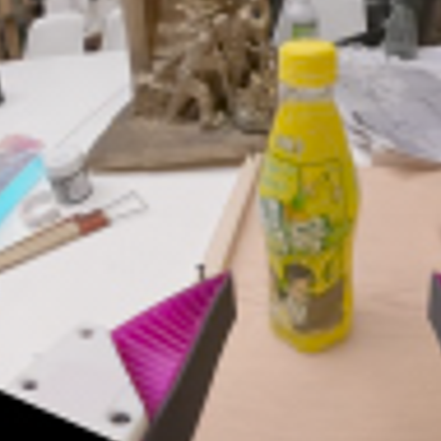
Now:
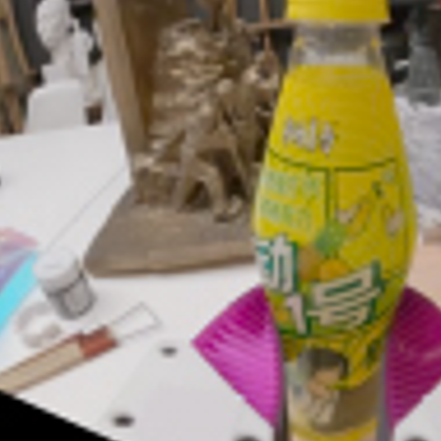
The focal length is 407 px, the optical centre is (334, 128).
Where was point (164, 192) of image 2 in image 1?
[160, 105]
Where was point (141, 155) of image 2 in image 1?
[143, 73]
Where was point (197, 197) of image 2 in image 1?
[188, 110]
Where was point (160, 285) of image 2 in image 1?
[149, 180]
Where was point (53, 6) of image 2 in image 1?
out of view
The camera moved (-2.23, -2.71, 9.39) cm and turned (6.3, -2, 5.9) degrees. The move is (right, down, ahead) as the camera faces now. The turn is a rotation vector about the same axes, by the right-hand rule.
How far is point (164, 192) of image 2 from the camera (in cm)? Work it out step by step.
In image 1: (160, 105)
Lens distortion: too large to triangulate
Estimated depth ≈ 50.8 cm
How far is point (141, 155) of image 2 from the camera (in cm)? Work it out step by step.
In image 1: (143, 73)
Lens distortion: too large to triangulate
Estimated depth ≈ 51.0 cm
